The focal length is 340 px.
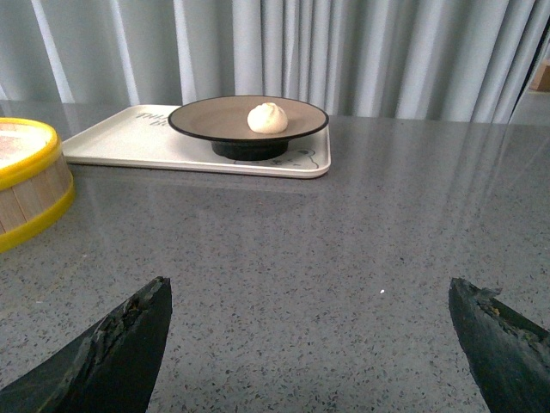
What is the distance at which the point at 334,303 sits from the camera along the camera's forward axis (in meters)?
0.247

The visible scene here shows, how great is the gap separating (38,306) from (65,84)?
0.654 meters

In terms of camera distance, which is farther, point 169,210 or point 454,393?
point 169,210

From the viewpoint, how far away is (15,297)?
247mm

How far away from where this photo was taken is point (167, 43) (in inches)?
26.82

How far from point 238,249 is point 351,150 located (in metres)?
0.297

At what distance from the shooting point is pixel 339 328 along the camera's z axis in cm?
22.8

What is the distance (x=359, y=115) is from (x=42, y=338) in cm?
65.0

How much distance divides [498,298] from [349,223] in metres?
0.140

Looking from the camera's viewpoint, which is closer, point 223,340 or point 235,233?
point 223,340

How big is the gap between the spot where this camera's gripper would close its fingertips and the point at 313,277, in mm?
175

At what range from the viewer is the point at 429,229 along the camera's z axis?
13.25 inches

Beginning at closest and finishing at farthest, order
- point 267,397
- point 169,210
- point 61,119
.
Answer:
point 267,397
point 169,210
point 61,119

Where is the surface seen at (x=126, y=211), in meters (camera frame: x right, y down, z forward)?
(-0.155, 0.000, 0.355)

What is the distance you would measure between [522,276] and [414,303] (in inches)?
4.12

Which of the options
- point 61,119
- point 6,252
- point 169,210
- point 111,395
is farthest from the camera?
point 61,119

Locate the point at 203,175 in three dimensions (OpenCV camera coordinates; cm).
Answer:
(-9.1, -4.4, 43.3)

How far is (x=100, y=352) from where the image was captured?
0.224 feet

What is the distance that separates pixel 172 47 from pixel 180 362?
64.9 cm

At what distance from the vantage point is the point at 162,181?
417 millimetres

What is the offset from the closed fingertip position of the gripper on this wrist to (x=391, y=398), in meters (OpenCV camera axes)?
(0.056, 0.081, 0.086)

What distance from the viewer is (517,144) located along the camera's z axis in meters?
0.567

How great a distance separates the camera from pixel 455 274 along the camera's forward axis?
278 millimetres

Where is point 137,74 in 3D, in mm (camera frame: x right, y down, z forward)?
(-277, -273, 681)

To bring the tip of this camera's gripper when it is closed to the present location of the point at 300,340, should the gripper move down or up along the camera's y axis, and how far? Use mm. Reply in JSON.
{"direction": "down", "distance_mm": 61}

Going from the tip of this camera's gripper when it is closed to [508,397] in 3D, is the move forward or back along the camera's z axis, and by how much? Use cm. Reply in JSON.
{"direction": "back", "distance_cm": 2.3}

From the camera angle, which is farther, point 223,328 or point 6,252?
point 6,252
